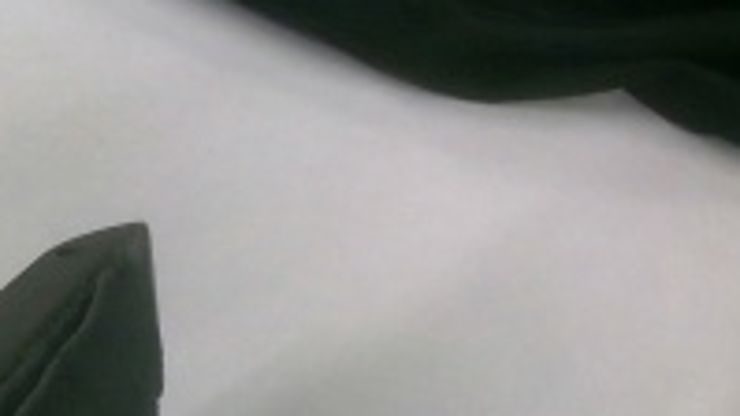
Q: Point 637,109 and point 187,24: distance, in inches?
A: Roughly 4.1 inches.
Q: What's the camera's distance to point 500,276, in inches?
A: Roughly 6.1 inches.
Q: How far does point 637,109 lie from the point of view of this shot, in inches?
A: Roughly 7.4 inches.
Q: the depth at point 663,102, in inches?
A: Roughly 7.2 inches.
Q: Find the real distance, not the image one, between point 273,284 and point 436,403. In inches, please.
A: Roughly 1.4 inches.
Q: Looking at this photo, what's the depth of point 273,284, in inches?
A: Roughly 5.7 inches.
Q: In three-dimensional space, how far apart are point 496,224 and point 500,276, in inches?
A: Roughly 0.5 inches.
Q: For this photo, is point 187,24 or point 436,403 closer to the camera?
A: Point 436,403.
